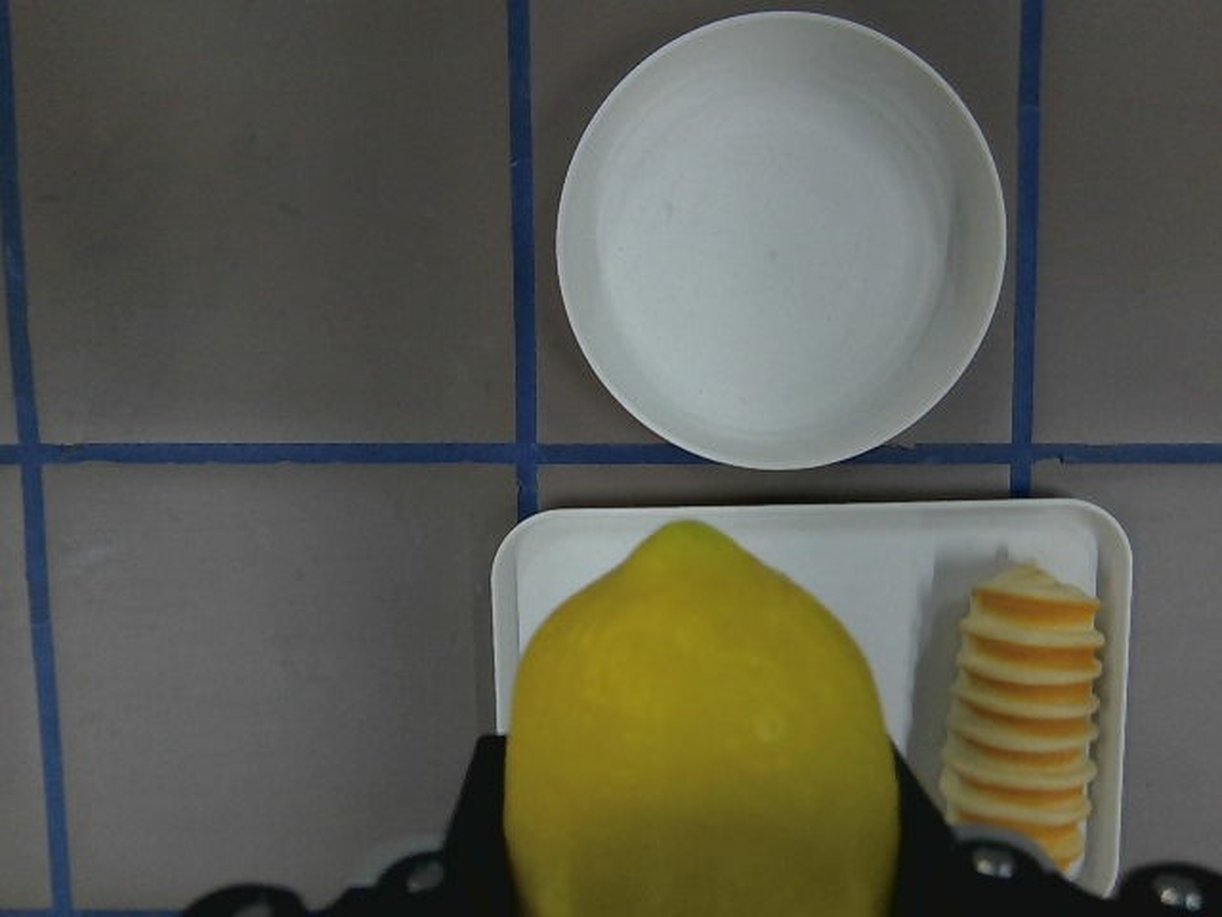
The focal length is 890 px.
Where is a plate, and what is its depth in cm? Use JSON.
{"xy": [783, 220], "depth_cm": 40.6}
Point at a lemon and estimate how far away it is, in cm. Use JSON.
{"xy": [701, 765], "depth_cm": 11.4}
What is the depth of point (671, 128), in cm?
39.8
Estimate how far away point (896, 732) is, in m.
0.432
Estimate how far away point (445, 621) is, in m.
0.429
